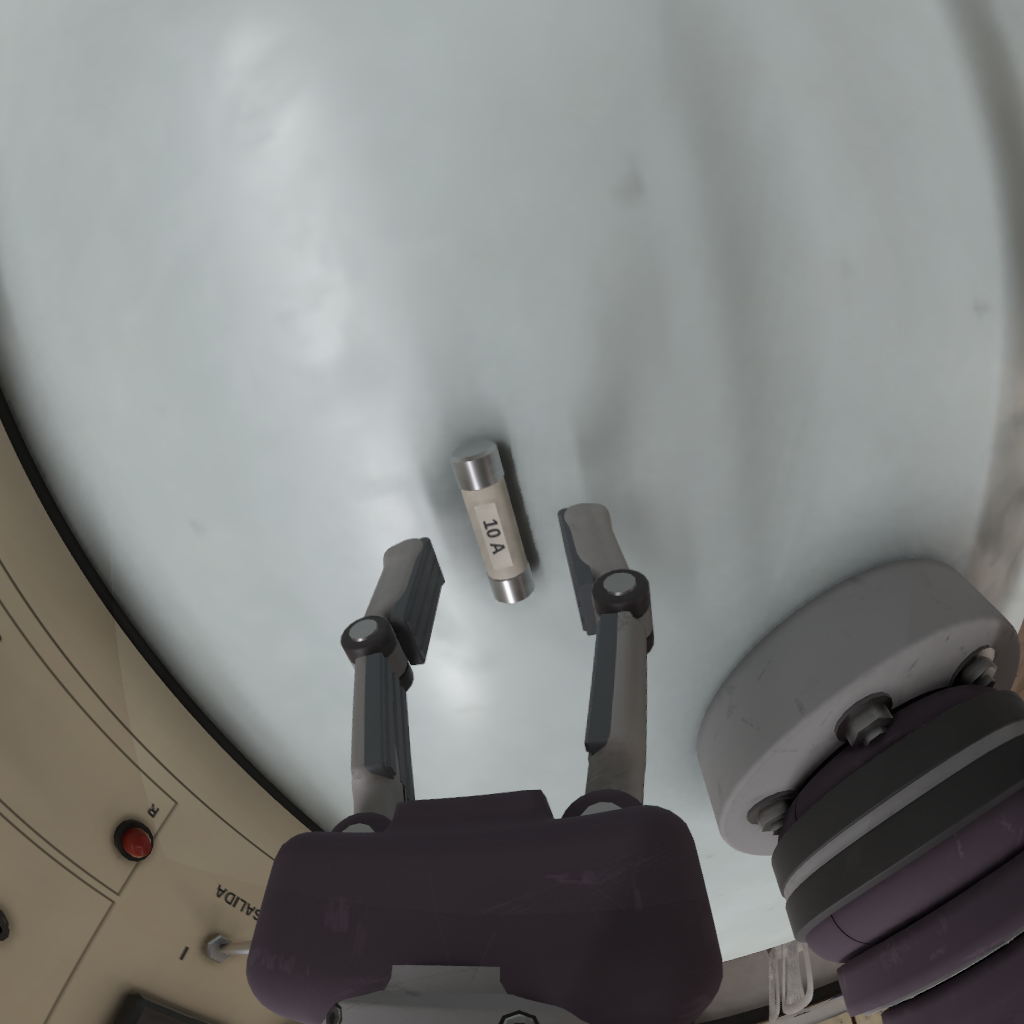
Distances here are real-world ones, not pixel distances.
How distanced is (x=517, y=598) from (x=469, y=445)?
0.165 ft

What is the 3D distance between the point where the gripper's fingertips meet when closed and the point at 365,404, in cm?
6.4

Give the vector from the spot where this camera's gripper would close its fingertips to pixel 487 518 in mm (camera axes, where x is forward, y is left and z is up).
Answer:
(18, 4, 15)

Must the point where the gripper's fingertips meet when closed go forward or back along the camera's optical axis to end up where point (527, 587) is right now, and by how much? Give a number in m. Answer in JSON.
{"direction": "forward", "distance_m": 0.032}

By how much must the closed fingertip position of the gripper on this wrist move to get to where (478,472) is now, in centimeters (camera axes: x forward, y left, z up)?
(1.2, 0.6, 2.7)

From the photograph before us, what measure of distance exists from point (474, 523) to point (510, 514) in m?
0.011

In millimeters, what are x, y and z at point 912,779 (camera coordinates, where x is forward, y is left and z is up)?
(114, -130, -87)

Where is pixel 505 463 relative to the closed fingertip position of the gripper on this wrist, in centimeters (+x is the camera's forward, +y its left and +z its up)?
(2.5, -0.2, 3.1)

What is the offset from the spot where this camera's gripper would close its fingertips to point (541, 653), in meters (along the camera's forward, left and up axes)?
(0.061, -0.015, -0.037)

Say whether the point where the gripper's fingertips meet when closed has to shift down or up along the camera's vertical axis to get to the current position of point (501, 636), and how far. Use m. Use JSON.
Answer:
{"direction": "down", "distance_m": 0.029}

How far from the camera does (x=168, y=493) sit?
15.7 cm

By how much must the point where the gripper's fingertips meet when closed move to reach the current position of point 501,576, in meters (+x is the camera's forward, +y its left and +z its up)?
(0.028, 0.000, -0.003)

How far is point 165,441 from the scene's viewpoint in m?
0.148

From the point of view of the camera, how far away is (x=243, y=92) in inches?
3.87

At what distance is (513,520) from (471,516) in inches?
0.50

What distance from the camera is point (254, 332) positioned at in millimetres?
133

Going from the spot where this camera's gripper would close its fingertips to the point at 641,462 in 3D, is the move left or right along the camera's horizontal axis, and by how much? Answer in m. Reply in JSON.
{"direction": "right", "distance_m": 0.043}

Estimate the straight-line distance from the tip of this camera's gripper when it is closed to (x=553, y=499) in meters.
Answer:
0.041

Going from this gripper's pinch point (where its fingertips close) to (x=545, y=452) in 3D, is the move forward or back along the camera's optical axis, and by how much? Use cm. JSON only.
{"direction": "forward", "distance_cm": 2.4}

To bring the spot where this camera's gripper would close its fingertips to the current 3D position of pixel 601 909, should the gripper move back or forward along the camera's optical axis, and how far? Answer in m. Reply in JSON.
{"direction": "back", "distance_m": 0.089}
